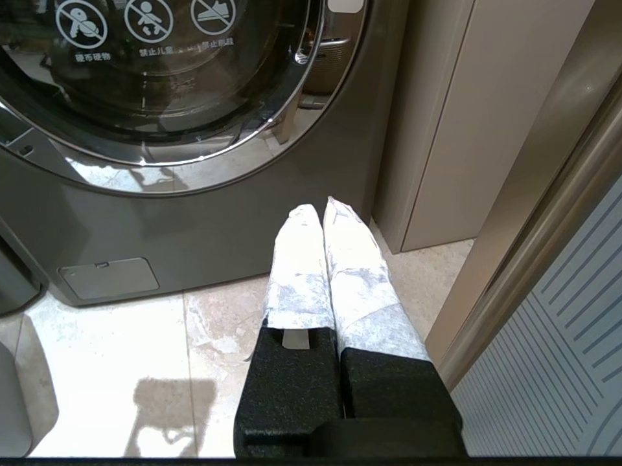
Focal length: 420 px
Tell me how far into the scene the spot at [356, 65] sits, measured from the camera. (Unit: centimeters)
Around 58.1 cm.

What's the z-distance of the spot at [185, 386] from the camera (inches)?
Around 29.6 in.

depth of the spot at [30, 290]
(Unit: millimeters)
Around 818 mm.

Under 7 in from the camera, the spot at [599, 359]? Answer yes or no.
No.

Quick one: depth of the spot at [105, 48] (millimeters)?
Around 483 mm.

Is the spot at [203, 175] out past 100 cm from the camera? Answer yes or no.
No.

